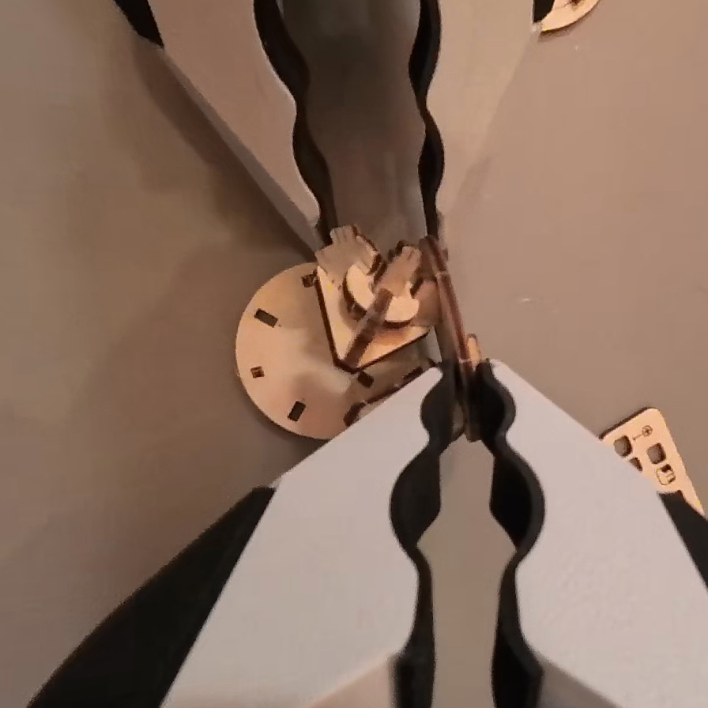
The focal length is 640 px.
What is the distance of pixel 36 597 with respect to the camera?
20.8 centimetres

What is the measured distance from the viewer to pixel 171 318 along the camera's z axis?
0.651 feet

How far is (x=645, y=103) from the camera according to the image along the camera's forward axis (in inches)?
7.66

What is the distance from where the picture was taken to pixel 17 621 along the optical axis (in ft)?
0.682

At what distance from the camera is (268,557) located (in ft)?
0.274

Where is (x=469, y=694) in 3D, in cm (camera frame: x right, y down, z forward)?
(4.4, 12.7, 21.8)

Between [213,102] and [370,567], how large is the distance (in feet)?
0.329

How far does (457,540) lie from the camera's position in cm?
21.1

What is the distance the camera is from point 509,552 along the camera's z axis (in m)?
0.212

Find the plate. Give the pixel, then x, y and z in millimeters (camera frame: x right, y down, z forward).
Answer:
(454, 322), at (24, -6, 139)

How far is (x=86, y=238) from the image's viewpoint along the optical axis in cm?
19.5

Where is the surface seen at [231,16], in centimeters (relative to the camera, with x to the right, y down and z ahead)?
(-1.9, -5.9, 12.8)
